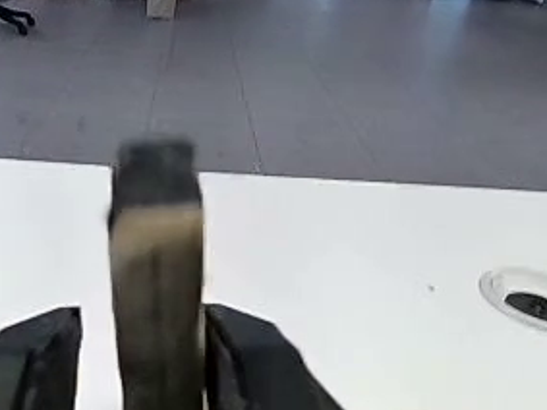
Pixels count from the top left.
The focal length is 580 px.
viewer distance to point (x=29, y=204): 384mm
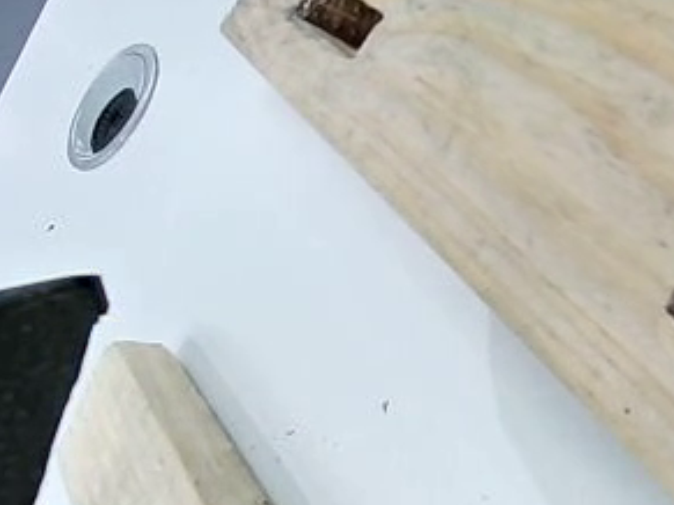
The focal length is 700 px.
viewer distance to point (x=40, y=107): 357mm
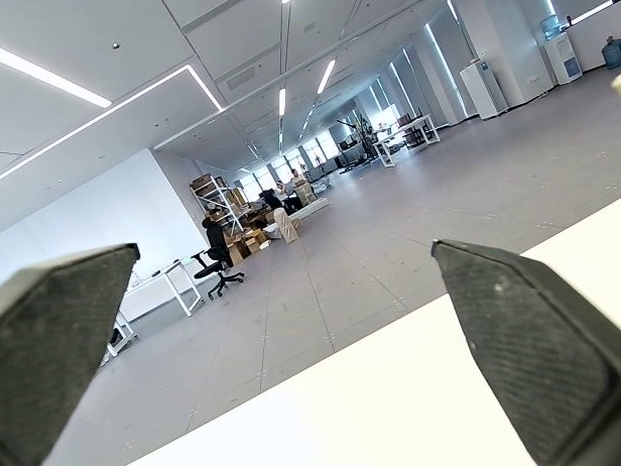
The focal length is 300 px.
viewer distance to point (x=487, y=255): 70mm
